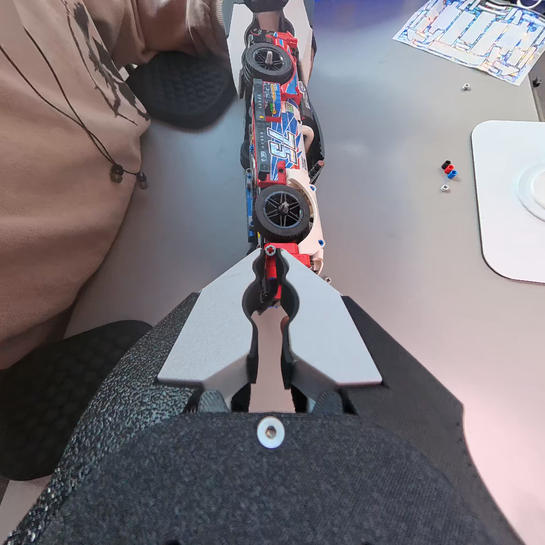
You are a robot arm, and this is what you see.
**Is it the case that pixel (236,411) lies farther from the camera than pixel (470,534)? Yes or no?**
Yes

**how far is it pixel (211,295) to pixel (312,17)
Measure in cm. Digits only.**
34.2

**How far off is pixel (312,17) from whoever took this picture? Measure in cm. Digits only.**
25.5

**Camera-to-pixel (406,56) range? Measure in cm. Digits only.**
36.6

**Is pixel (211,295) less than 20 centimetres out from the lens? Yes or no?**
Yes

